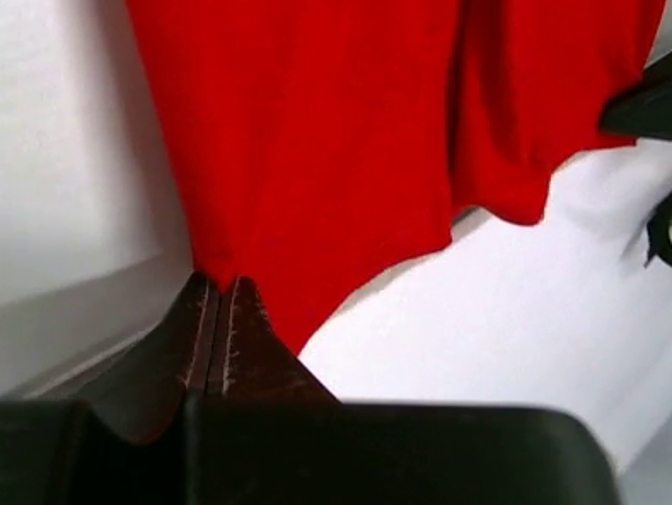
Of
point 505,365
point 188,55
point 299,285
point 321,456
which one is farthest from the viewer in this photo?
point 505,365

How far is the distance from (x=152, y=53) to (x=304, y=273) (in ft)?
0.26

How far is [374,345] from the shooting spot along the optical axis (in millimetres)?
247

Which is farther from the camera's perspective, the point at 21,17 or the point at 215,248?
the point at 215,248

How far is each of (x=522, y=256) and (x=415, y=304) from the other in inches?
3.13

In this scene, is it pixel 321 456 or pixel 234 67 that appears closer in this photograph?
pixel 321 456

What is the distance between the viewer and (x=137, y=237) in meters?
0.14

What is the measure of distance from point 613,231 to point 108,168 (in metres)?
0.33

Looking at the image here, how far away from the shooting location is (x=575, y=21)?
23.2 cm

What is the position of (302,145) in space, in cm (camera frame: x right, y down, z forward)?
(-0.8, -2.6, 16.0)

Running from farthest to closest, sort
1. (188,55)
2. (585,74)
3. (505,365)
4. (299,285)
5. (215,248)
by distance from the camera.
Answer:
(505,365) → (585,74) → (299,285) → (215,248) → (188,55)

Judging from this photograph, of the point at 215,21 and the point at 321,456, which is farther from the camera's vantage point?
the point at 215,21

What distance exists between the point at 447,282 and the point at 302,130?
5.03 inches

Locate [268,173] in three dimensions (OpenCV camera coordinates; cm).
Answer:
(-1.6, -1.8, 15.4)

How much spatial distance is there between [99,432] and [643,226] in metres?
0.45

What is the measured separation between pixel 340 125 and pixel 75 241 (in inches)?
2.81

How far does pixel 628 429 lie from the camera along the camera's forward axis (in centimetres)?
79.6

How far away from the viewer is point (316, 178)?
0.17m

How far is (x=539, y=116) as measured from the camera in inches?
9.22

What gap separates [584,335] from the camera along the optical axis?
46.0cm

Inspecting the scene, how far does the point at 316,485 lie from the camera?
1.28 inches

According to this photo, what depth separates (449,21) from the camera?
0.18 meters

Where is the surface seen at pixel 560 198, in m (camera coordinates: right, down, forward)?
(0.099, -0.024, 0.312)
